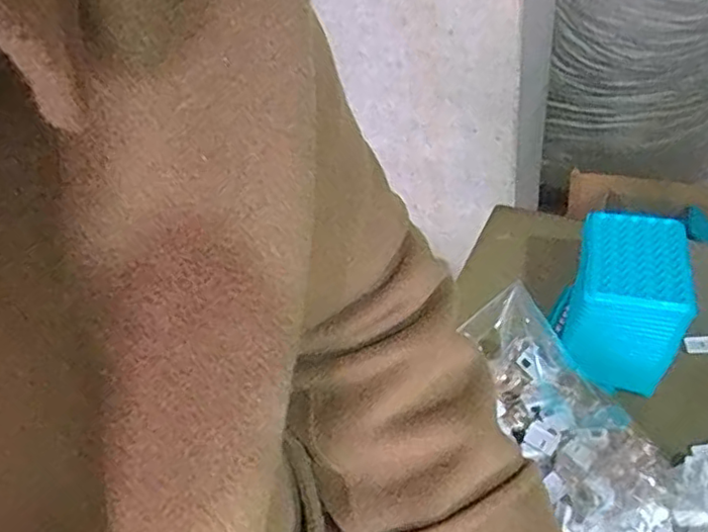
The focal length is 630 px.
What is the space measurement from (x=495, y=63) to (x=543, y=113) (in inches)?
19.26

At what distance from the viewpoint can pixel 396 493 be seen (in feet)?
0.96

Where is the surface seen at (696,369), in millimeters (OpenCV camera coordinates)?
(348, 105, 630)

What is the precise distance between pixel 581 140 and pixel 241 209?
166.8cm

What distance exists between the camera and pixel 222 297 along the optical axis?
16.5cm

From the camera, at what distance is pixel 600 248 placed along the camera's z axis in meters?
0.60

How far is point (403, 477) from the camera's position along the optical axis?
0.29m

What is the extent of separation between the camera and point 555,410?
21.38 inches

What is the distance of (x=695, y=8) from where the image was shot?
116.5 centimetres

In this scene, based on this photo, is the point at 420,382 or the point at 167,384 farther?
the point at 420,382

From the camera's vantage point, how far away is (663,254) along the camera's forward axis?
576mm

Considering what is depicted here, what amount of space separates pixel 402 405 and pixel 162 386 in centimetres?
15.3

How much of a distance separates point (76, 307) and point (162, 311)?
0.071 feet

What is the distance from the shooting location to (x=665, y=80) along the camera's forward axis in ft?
4.78

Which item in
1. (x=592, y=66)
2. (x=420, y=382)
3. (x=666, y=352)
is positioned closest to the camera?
(x=420, y=382)

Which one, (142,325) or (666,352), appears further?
(666,352)

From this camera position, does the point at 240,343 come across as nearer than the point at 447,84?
Yes

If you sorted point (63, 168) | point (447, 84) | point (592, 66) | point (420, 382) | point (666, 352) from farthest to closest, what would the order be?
point (592, 66)
point (447, 84)
point (666, 352)
point (420, 382)
point (63, 168)

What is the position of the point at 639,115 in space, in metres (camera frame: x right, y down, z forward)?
(0.732, -0.384, 1.583)

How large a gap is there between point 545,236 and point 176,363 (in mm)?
669

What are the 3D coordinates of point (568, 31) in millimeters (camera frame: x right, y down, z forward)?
(466, -509, 1351)

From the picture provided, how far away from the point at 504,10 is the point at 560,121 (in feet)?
2.16

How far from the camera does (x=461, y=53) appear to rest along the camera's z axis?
1104 millimetres
